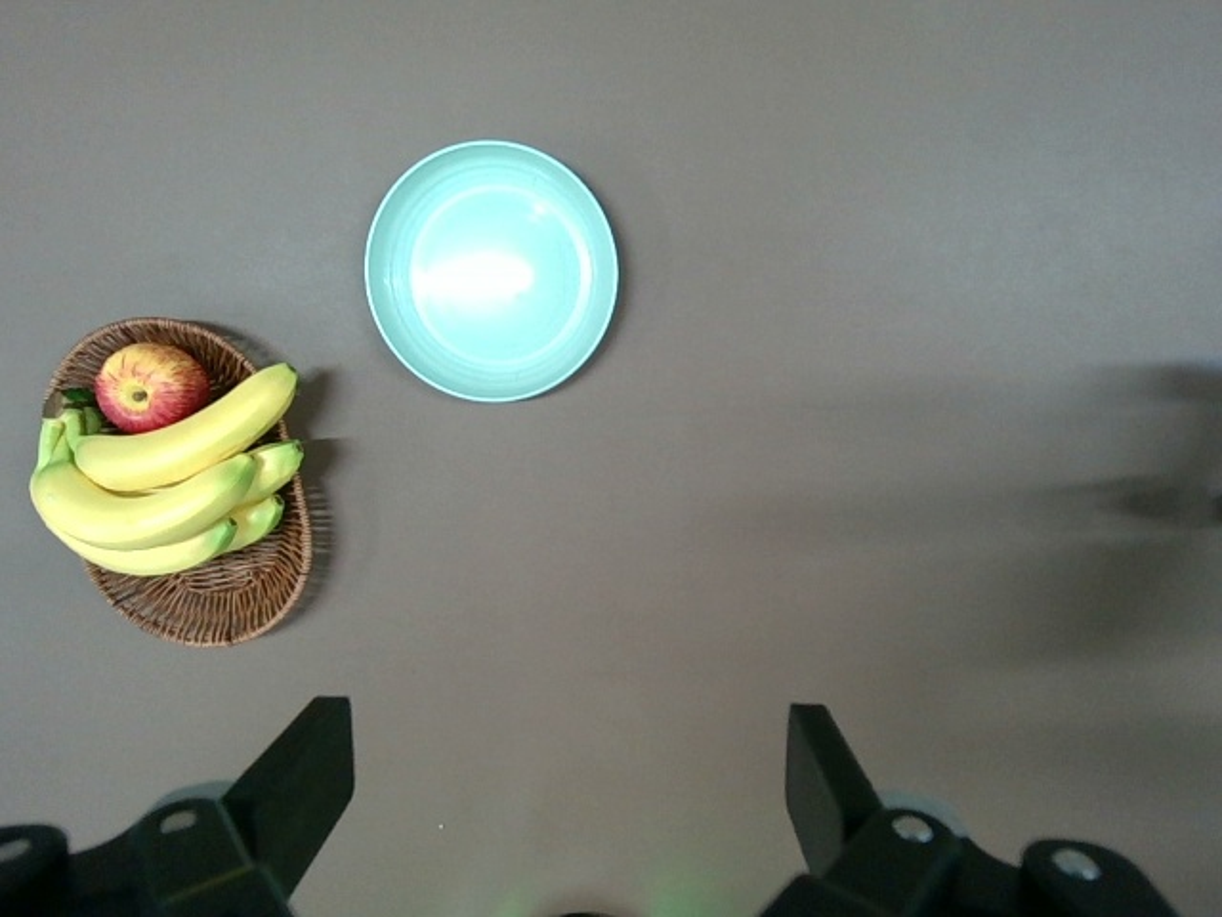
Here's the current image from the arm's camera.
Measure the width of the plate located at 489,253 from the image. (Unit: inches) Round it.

Roughly 8 in

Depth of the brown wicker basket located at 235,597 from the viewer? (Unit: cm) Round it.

Roughly 65 cm

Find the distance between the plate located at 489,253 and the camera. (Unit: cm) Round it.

Roughly 59 cm

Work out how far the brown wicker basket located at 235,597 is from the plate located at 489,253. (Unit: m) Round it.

Roughly 0.37 m

